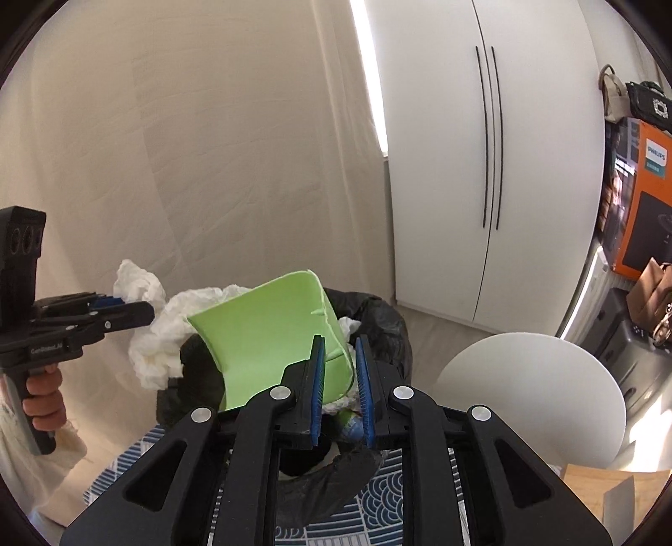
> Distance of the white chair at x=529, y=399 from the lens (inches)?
11.8 in
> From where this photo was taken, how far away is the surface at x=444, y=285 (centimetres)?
128.7 cm
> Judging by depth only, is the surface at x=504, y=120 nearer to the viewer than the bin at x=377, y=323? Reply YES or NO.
NO
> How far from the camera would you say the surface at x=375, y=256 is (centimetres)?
122.6 cm
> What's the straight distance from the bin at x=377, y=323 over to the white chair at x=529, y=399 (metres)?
0.324 m
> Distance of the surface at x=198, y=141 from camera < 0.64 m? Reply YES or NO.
YES
